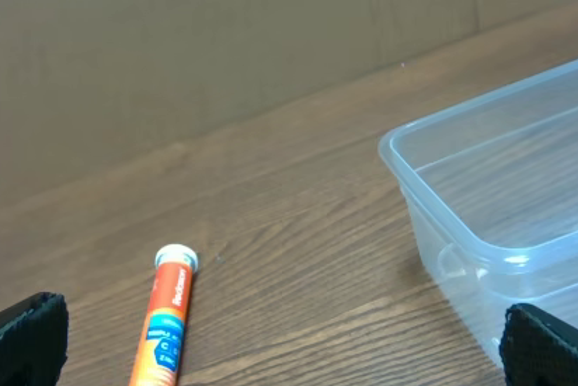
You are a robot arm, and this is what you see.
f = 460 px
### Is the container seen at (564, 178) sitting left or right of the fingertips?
Right.

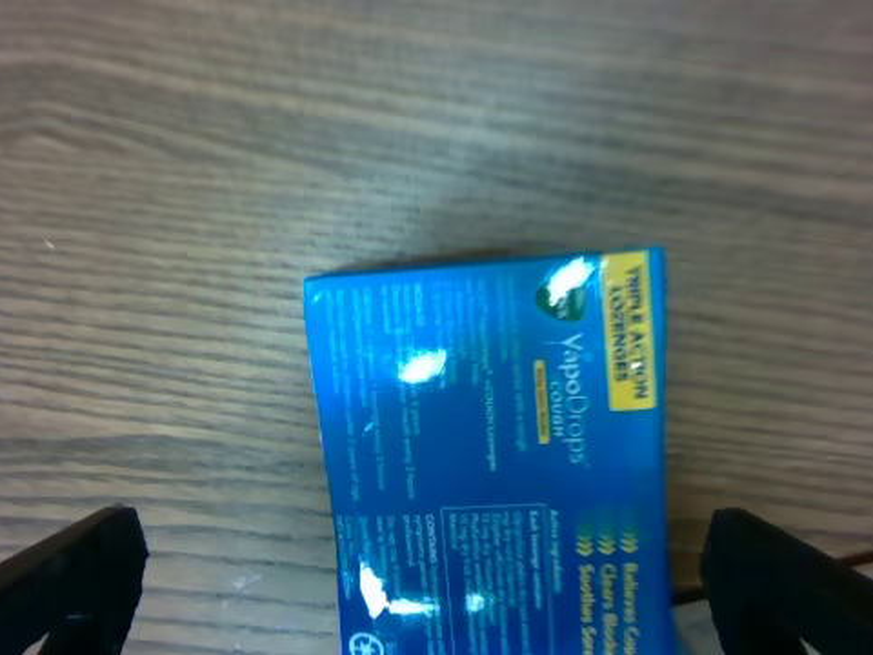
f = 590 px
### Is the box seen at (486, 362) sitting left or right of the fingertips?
Right.

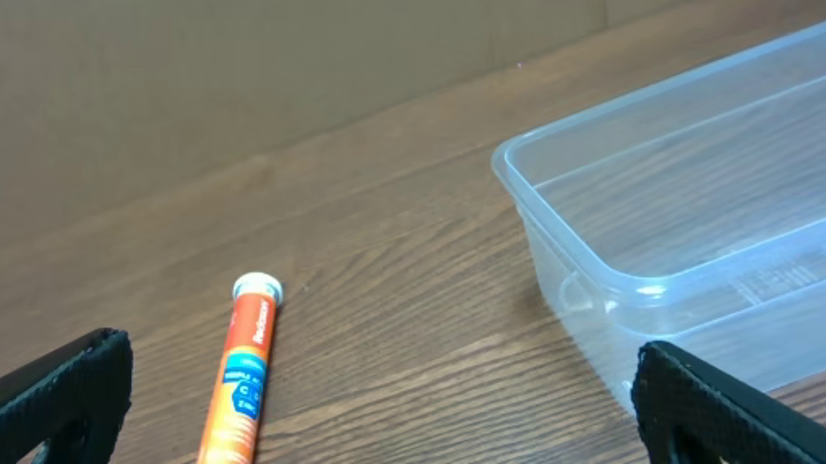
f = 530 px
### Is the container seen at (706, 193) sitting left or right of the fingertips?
Right.

